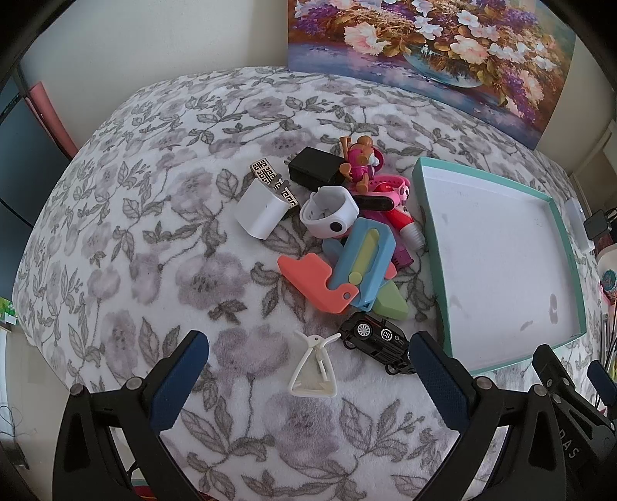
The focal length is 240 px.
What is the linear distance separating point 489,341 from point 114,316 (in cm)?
41.1

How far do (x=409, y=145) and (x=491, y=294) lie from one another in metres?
0.224

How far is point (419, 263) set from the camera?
0.219 metres

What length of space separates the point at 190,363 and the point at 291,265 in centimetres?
12.2

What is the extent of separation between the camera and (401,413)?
167mm

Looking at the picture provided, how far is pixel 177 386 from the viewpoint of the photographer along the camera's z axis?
74 millimetres

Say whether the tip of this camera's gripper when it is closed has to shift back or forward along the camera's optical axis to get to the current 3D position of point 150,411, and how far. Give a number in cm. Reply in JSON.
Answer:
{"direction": "back", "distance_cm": 7.8}

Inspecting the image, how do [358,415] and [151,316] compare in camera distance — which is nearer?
[358,415]

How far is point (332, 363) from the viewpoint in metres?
0.186

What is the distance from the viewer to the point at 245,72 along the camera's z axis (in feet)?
1.275

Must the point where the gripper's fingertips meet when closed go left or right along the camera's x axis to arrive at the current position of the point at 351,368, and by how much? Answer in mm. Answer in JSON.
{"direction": "right", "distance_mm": 37}

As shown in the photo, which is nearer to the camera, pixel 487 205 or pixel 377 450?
pixel 377 450

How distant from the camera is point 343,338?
0.607ft

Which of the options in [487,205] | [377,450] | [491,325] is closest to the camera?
[377,450]

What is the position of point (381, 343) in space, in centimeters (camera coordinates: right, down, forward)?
(5.5, 5.9, 16.3)

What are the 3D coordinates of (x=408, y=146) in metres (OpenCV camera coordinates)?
(0.142, -0.166, 0.281)

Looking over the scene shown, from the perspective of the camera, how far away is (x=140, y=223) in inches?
9.50

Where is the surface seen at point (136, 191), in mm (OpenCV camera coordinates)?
(-246, -105, 262)

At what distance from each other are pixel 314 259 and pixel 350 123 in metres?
0.234

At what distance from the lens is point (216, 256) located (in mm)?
223

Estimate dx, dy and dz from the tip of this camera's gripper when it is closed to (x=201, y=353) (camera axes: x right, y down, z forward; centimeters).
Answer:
(-5.0, 0.7, -3.1)

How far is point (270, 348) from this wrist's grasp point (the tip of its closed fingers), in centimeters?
7.8

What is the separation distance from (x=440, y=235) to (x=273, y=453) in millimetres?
271

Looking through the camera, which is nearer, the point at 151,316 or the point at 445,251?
the point at 151,316

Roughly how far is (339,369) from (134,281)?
23.3cm

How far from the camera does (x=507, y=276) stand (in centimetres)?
20.8

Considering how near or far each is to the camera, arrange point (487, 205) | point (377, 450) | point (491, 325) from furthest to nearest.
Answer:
1. point (487, 205)
2. point (491, 325)
3. point (377, 450)
